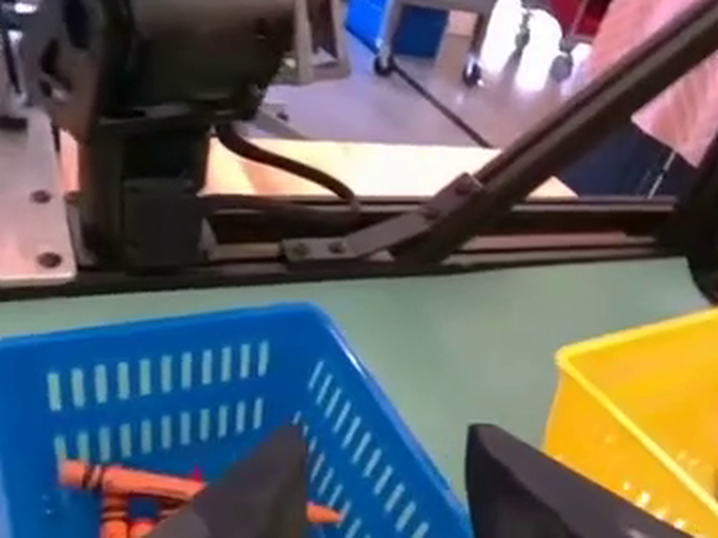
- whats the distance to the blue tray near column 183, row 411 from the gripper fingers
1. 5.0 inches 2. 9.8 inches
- 1. 5.0 inches
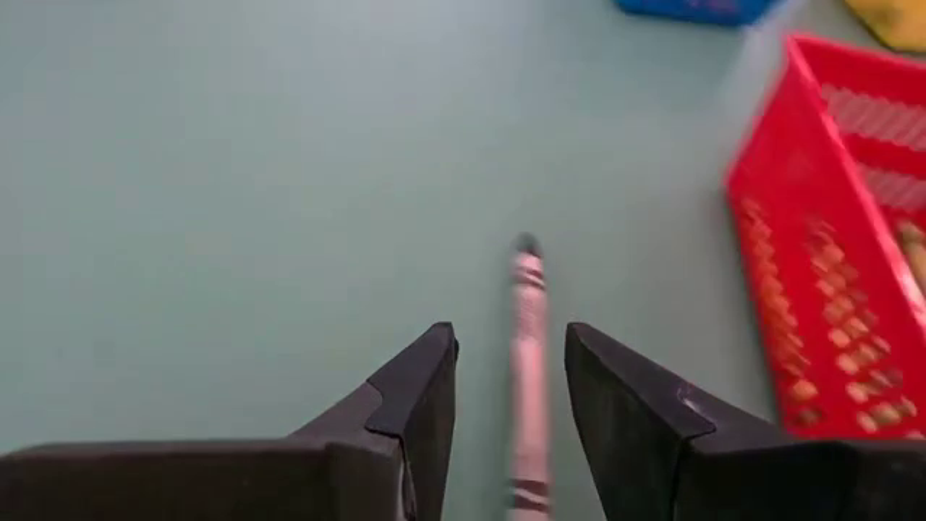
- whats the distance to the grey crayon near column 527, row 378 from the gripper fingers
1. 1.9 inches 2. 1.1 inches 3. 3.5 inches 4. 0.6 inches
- 1. 1.9 inches
